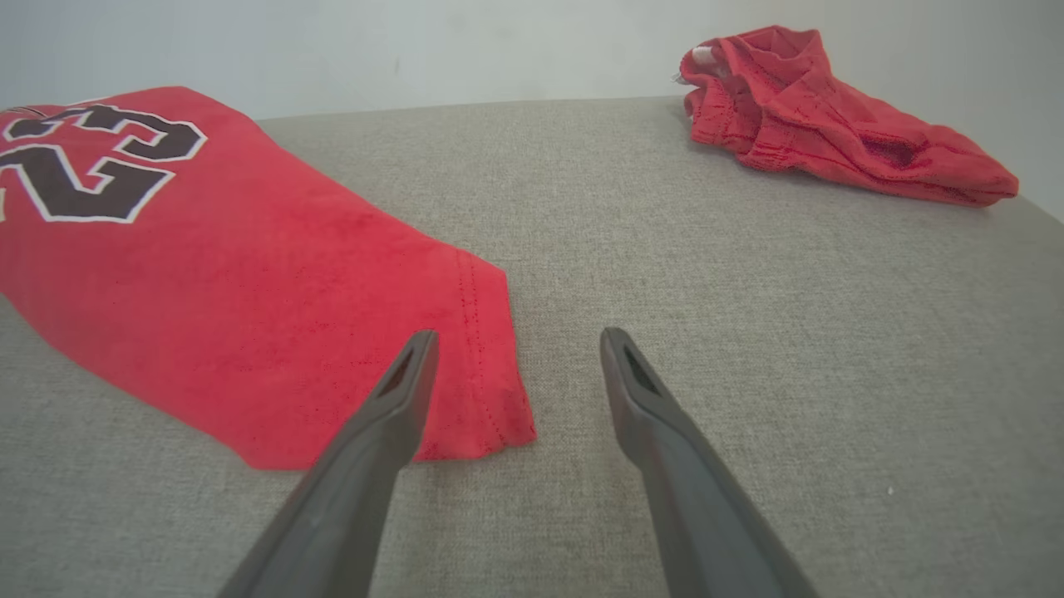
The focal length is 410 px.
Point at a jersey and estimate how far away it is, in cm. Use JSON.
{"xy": [209, 315], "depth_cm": 15.0}
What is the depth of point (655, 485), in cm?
7.7
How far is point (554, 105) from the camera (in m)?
0.335
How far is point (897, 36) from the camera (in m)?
0.450
